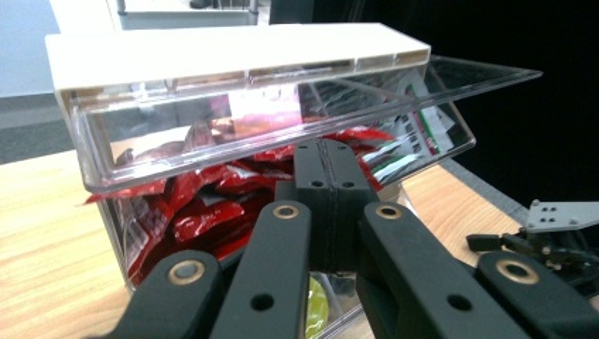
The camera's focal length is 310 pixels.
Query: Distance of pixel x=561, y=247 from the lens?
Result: 0.295 m
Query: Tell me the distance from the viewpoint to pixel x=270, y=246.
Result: 0.064 m
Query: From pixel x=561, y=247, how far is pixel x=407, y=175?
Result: 0.215 m
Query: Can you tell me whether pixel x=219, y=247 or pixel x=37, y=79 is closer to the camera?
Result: Pixel x=219, y=247
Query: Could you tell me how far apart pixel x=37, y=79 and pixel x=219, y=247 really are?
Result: 1.849 m
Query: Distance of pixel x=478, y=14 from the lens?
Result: 1.183 m
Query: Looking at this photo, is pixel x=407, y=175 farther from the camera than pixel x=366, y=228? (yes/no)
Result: Yes
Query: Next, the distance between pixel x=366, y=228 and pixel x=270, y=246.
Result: 0.025 m
